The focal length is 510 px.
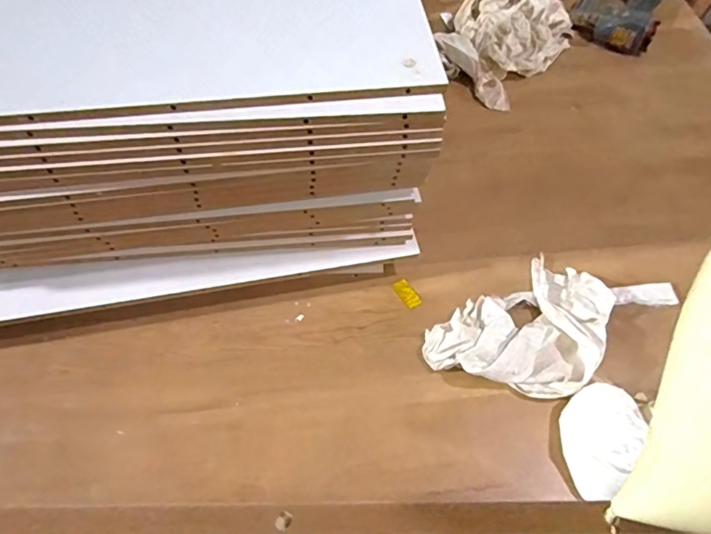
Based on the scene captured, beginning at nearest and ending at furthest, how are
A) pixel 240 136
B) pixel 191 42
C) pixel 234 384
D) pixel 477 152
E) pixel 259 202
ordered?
1. pixel 240 136
2. pixel 259 202
3. pixel 234 384
4. pixel 477 152
5. pixel 191 42

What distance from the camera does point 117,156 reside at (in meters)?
0.49

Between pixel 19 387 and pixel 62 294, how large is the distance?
0.13 m

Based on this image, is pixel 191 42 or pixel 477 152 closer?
pixel 477 152

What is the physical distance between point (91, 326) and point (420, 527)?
2.025 feet

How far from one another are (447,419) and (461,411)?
2.1cm

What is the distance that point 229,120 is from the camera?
48.9cm

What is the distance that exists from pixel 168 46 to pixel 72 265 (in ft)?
1.91

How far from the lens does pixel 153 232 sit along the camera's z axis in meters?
0.62

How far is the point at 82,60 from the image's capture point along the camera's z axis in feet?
3.32

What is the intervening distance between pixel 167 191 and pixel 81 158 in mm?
88

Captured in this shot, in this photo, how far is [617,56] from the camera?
1013 mm

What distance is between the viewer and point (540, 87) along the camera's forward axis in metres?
0.97

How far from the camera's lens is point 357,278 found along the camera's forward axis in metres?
0.73

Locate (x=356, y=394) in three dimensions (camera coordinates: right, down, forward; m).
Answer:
(0.001, 0.165, 0.655)

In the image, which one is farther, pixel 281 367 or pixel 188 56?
pixel 188 56

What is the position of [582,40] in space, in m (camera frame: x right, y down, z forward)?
(0.473, -0.473, 1.055)

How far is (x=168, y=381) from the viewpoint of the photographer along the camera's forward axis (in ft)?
2.16

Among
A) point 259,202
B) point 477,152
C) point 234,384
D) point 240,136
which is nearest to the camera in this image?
point 240,136

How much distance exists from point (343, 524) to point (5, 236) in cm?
56.6

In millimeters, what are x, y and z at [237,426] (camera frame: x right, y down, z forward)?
(-148, 201, 634)

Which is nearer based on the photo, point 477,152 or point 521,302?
point 521,302

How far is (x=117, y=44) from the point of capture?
1.01 m
